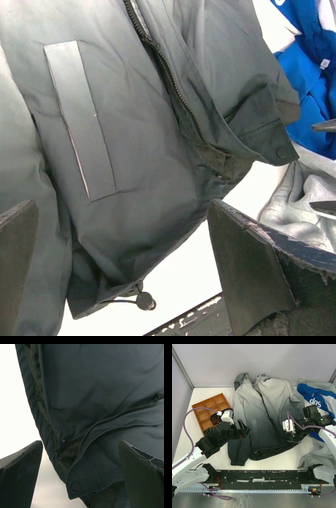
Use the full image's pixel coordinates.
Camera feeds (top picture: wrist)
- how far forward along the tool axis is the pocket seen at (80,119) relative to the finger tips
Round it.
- ~15 centimetres
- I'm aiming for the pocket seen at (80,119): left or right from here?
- Left
